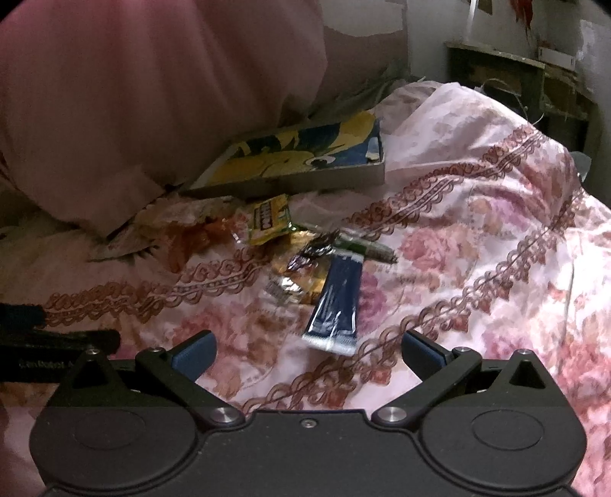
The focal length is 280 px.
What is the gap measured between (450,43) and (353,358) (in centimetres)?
107.9

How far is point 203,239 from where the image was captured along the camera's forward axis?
1.154ft

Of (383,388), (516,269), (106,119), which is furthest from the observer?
(106,119)

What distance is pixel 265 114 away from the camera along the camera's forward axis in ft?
1.894

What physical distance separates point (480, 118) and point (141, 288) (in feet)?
2.078

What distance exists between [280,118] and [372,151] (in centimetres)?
26.0

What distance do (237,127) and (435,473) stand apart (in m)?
0.688

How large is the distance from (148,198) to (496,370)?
0.565m

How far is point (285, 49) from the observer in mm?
445

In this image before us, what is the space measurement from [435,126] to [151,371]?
54.6 centimetres

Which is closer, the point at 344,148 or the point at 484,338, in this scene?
the point at 484,338

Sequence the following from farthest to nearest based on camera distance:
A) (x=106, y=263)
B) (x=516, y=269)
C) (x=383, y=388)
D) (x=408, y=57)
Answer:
(x=408, y=57), (x=106, y=263), (x=516, y=269), (x=383, y=388)

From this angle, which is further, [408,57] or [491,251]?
[408,57]

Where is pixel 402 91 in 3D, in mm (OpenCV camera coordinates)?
(226, -416, 570)

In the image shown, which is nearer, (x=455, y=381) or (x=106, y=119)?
(x=455, y=381)

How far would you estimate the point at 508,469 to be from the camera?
3.2 centimetres

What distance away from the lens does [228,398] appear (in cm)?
23.1

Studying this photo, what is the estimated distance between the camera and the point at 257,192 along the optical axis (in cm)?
43.1

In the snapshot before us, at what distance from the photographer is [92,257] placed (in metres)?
0.361

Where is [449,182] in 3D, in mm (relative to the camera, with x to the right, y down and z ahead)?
(214, -125, 385)

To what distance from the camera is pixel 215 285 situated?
31.8 cm

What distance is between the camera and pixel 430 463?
4.0cm

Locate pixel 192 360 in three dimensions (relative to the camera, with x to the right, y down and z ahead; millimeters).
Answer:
(-47, 39, 104)
